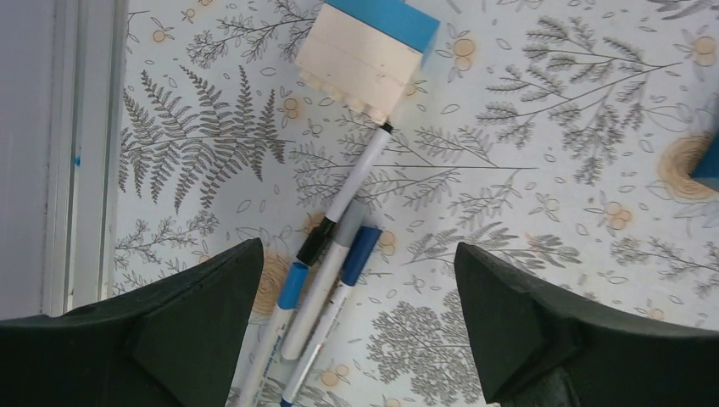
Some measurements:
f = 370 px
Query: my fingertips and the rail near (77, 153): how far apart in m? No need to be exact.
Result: 0.25 meters
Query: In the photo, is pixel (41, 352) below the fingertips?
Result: yes
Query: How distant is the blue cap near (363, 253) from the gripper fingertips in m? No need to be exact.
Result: 0.08 meters
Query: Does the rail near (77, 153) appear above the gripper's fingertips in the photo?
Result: yes
